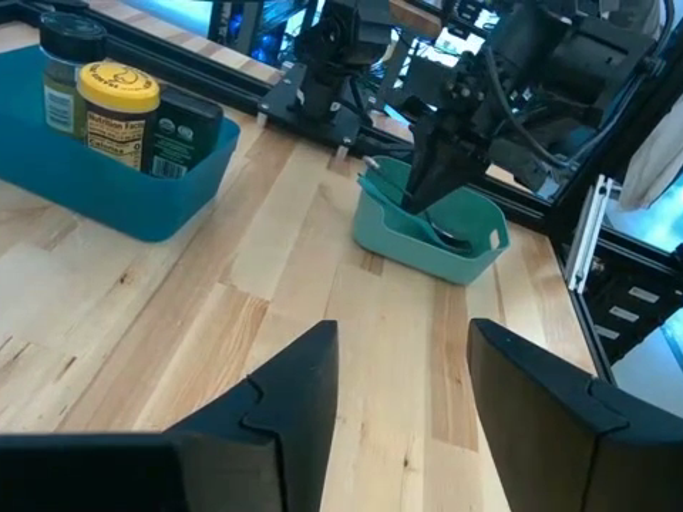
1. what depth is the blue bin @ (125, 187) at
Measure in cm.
Close to 33.6 centimeters.
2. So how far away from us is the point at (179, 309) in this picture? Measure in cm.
Approximately 33.3 centimeters.
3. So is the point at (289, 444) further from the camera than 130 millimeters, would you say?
nope
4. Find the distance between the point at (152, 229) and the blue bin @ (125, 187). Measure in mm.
Just about 40 millimeters.
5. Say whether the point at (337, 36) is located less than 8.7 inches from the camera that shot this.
nope
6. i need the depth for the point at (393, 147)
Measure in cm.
Depth: 61.7 centimeters.
